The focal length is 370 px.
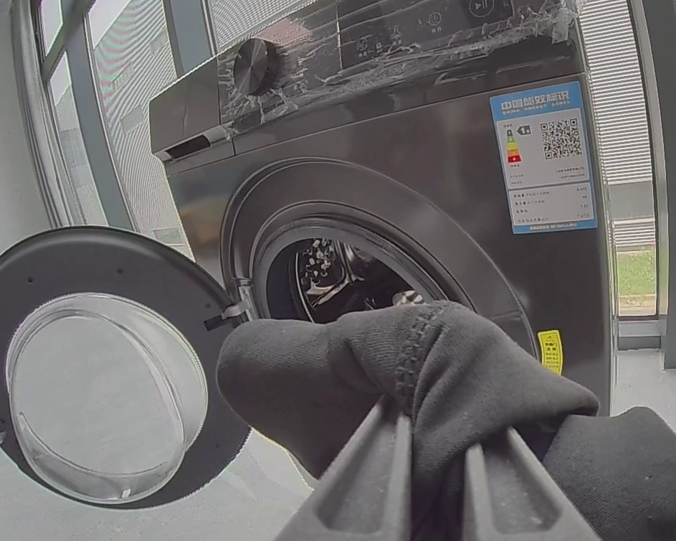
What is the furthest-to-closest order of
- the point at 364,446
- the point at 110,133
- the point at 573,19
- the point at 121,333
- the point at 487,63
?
the point at 110,133 → the point at 121,333 → the point at 487,63 → the point at 573,19 → the point at 364,446

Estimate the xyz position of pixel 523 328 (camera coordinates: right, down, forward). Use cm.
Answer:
(16.3, 5.8, 31.0)

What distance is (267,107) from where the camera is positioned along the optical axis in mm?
364

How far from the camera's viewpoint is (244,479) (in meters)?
0.914

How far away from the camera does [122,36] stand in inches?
69.69

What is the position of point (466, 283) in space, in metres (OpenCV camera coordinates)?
(0.116, 0.015, 0.331)

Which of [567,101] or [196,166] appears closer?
[567,101]

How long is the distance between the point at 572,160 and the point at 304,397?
23.4 centimetres

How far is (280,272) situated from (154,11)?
5.707 feet

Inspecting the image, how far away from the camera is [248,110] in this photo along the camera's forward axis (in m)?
0.379

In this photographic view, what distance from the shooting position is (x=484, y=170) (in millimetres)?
264

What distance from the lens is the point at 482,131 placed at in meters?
0.250

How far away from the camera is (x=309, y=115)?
0.339m

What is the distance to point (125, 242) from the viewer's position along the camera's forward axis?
496 millimetres

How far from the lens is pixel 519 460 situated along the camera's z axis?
6.4cm

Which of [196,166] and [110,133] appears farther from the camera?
[110,133]

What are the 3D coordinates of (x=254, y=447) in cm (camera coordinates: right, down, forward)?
(-23.6, 48.0, 100.9)

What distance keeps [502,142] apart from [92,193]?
10.197 ft

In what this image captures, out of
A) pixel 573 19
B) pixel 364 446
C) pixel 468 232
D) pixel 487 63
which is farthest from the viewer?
pixel 468 232

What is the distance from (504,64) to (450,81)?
0.044 meters

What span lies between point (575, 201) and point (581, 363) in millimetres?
155

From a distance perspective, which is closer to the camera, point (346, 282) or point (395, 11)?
point (395, 11)

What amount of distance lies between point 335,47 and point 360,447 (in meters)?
0.313
